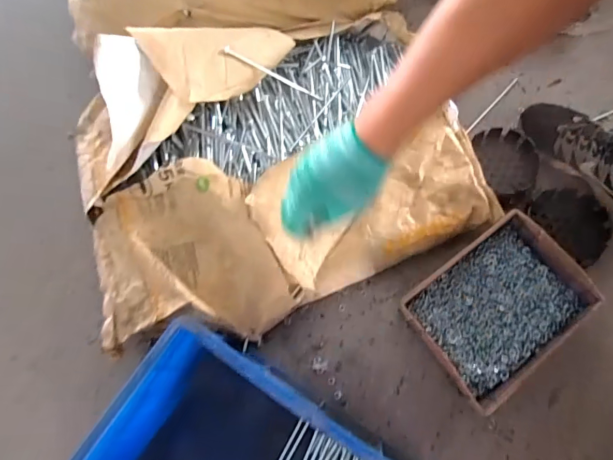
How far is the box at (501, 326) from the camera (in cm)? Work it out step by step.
Opposite edges: (440, 363), (567, 252)
Real span ≈ 24.4 cm
Span in the image = √((567 − 440)² + (363 − 252)²) = 169 px
Focal length ≈ 400 px
Distance from the camera = focal length × real span / span in the image = 400 × 24.4 / 169 = 57.8 cm
